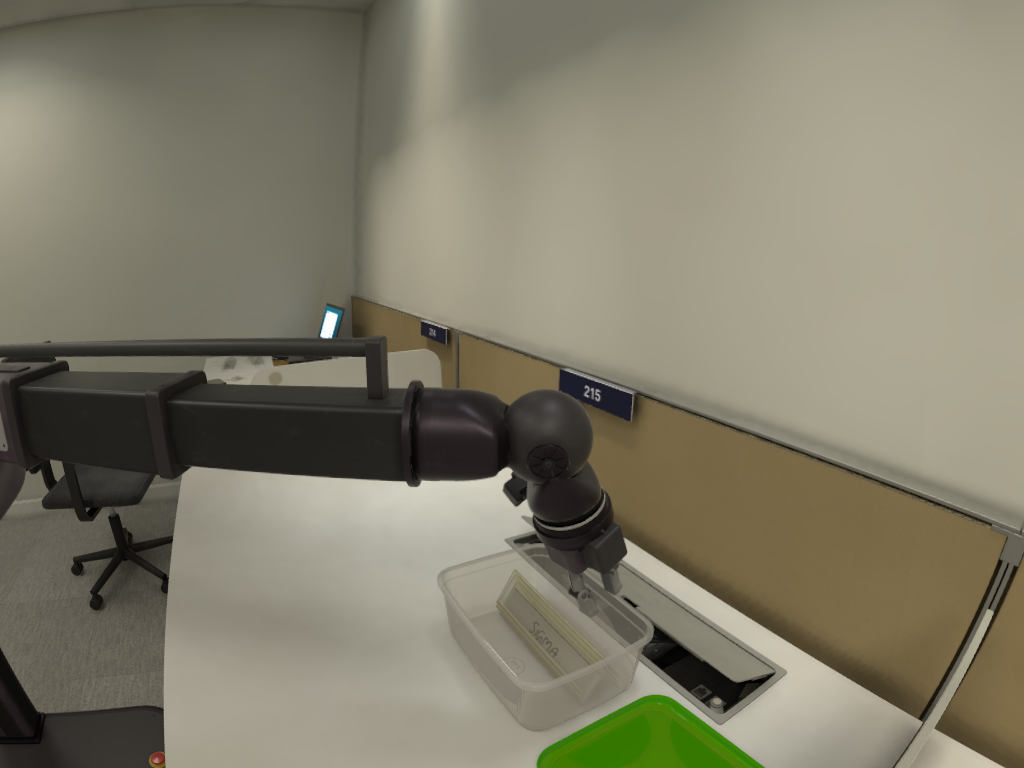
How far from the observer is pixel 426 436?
0.370m

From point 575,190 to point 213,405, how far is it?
845 millimetres

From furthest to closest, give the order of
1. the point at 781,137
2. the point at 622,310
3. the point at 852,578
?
the point at 622,310
the point at 781,137
the point at 852,578

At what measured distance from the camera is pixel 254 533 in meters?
0.842

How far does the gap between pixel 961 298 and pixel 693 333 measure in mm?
427

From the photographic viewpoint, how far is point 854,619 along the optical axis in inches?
20.75

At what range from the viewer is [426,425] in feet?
1.217

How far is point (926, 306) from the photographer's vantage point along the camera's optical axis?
467 millimetres

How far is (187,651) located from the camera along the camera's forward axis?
0.534 m

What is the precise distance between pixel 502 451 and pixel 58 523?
290.1 centimetres

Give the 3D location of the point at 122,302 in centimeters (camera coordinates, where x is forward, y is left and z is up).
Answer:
(207.0, 190.5, 39.9)

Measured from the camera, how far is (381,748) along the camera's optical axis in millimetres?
443

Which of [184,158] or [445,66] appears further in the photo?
[184,158]

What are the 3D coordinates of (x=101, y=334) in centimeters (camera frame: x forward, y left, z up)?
(204.2, 202.2, 24.4)

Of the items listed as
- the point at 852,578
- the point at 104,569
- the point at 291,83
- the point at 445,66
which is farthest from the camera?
the point at 291,83

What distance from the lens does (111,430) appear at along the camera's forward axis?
369 millimetres

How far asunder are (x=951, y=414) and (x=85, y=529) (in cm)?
310.4

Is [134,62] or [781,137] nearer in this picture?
[781,137]

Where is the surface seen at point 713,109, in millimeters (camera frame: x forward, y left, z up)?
(689, -307, 419)

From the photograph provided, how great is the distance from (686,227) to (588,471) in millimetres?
527

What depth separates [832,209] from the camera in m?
0.557

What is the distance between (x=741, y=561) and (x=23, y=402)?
3.018ft
